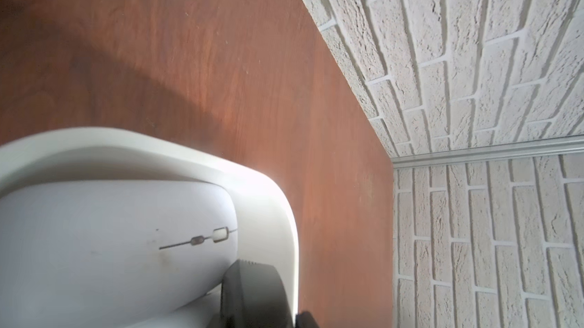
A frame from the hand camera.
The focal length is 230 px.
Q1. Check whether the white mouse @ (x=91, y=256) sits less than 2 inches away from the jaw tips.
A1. No.

